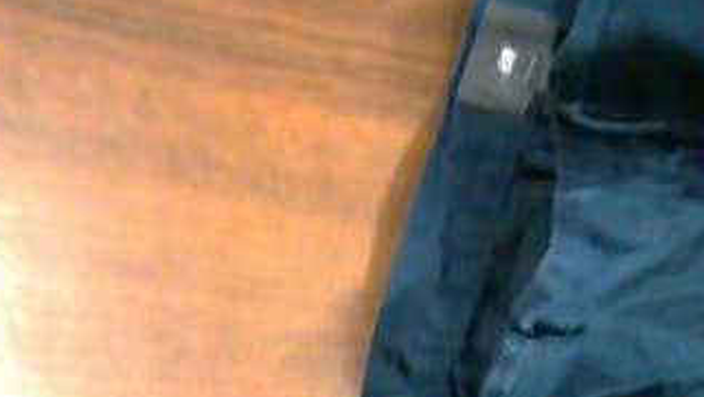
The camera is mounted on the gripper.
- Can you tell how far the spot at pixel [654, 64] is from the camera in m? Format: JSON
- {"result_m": 0.278}
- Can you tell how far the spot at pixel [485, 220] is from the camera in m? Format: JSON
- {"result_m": 0.298}
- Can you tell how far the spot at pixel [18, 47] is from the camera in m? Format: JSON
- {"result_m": 0.276}
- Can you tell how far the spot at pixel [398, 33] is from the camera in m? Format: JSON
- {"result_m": 0.274}
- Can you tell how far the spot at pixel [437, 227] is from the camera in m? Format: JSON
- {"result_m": 0.299}
